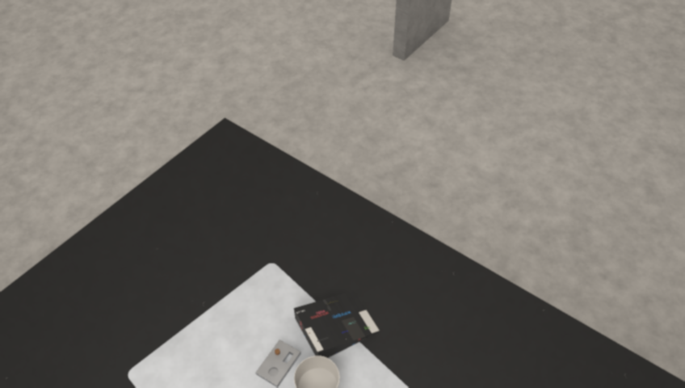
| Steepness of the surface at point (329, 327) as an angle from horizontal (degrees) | 18° |
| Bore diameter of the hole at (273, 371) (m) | 0.017 metres |
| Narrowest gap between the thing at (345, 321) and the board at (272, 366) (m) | 0.021 metres |
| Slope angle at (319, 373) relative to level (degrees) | 1° |
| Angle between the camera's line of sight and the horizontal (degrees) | 50° |
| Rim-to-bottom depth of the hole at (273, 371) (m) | 0.006 metres |
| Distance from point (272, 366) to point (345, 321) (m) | 0.158 metres |
